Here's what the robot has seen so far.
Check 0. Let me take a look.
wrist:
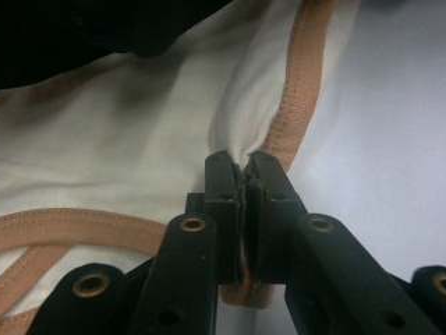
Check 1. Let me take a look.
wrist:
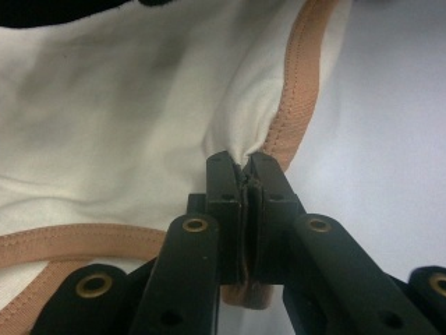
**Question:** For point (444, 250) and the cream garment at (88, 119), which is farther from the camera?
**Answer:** the cream garment at (88, 119)

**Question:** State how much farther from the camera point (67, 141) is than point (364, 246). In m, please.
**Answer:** 0.033 meters

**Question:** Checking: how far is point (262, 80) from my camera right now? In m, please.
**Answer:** 0.114 meters

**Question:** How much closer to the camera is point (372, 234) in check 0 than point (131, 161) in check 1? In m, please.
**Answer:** 0.025 meters

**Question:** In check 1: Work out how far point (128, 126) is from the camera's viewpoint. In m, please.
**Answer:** 0.137 meters

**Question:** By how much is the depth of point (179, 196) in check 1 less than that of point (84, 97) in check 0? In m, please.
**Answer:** 0.029 meters

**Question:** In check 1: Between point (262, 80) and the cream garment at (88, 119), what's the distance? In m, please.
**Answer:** 0.087 meters

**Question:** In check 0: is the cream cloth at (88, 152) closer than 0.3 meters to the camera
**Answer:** yes

